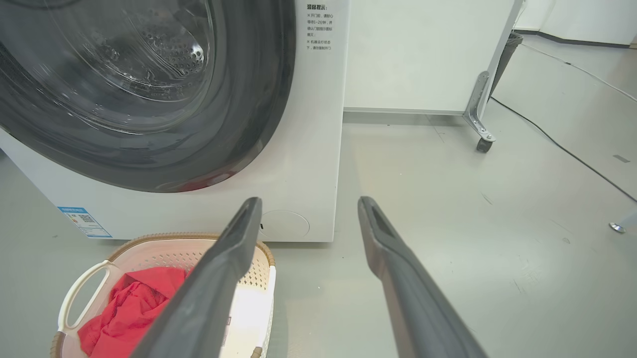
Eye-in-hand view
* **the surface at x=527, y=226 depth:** 63.8 cm.
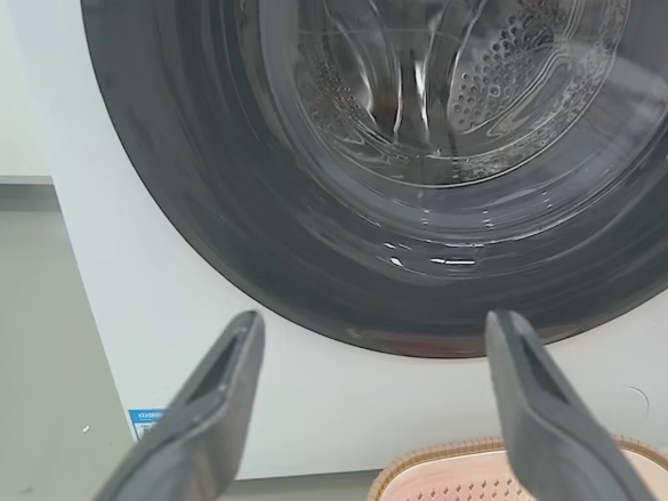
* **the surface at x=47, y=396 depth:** 75.8 cm.
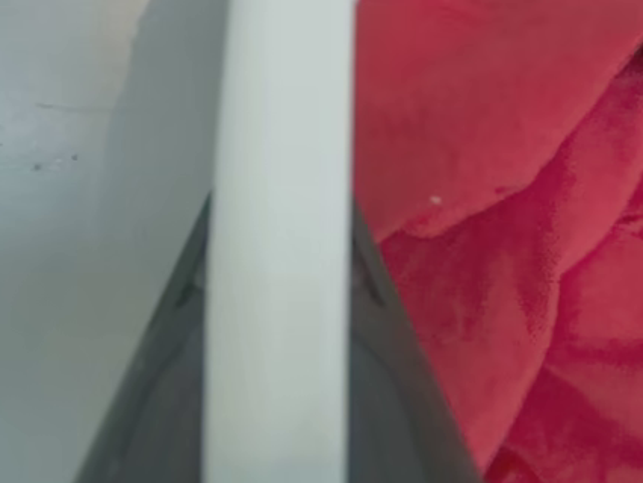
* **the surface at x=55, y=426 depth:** 22.5 cm.
